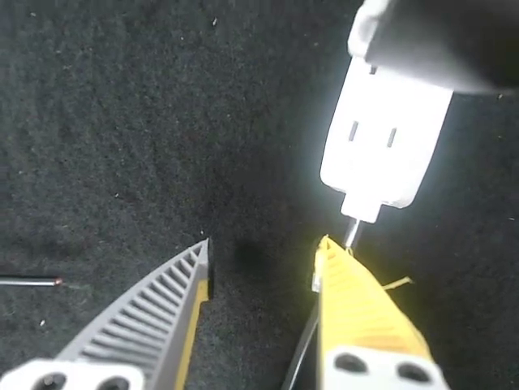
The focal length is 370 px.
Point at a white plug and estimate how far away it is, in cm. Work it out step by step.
Location: (390, 114)
Edges: (329, 129), (429, 162)
Size in pixels = √((429 − 329)² + (162 − 129)²) = 105 px
Actual size ≈ 3.2 cm
Distance from the camera = focal length × actual size / size in pixels = 370 × 3.2 / 105 = 11.3 cm
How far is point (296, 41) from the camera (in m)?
0.132
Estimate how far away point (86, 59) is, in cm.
13.2
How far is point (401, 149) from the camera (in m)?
0.114
